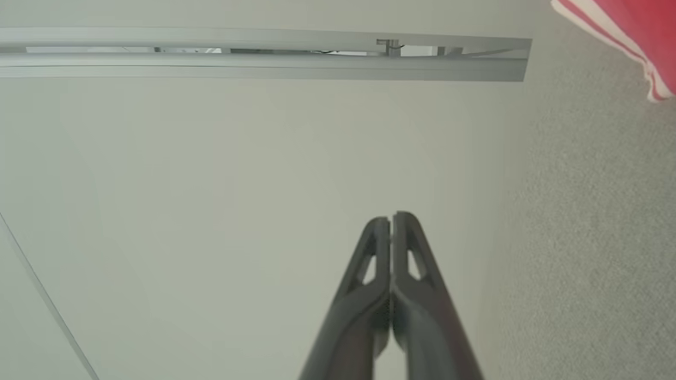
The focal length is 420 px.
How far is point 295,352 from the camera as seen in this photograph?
3.221 feet

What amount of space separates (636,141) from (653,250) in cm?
5.7

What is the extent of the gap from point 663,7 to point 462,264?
0.764 meters

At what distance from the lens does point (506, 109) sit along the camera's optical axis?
690 millimetres

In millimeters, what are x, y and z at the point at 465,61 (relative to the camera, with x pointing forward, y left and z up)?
(668, -206, 210)

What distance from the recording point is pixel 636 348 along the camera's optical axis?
0.685 feet

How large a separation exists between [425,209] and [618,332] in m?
0.568

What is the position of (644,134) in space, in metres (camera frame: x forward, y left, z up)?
(0.195, -0.154, 0.028)

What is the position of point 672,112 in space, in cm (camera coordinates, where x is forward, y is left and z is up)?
(17.6, -15.4, 3.6)

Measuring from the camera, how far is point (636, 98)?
203 millimetres

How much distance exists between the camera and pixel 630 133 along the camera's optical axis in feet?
0.683

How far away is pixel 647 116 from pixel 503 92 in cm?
51.6

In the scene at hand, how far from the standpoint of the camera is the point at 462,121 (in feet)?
2.326

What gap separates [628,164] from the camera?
0.688 ft

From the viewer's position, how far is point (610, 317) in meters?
0.235

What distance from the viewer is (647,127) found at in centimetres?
19.4
